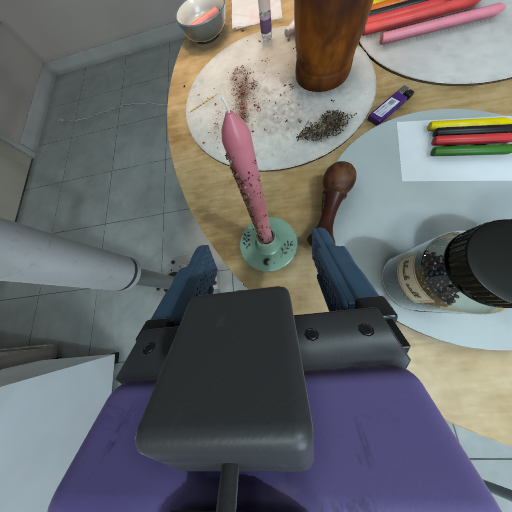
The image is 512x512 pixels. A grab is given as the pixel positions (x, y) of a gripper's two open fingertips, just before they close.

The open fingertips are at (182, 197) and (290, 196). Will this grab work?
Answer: No

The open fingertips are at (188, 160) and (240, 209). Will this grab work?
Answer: No

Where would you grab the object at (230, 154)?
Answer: [[193, 185], [288, 126]]

